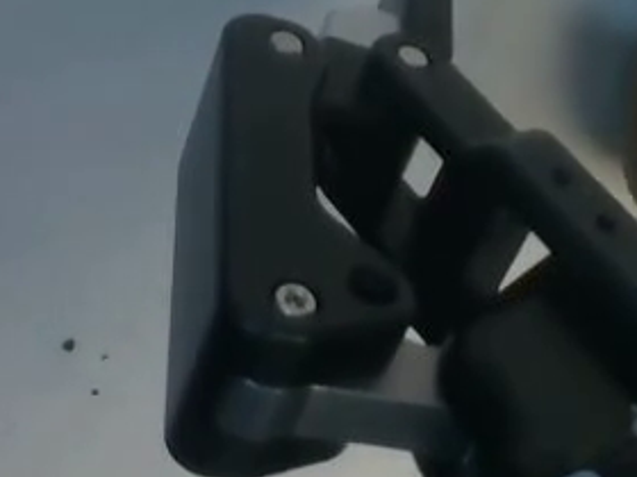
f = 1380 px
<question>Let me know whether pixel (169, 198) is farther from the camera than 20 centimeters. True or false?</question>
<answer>true</answer>
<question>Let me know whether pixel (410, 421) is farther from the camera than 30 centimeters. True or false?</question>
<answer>false</answer>
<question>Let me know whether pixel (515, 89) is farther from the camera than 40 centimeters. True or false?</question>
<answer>false</answer>
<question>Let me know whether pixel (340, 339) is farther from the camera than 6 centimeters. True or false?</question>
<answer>true</answer>
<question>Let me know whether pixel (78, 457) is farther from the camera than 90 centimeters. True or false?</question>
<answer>false</answer>
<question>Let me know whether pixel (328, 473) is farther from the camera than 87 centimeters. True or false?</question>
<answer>false</answer>
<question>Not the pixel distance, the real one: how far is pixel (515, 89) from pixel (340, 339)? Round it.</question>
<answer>about 16 centimeters</answer>
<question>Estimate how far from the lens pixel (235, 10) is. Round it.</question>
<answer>about 28 centimeters</answer>
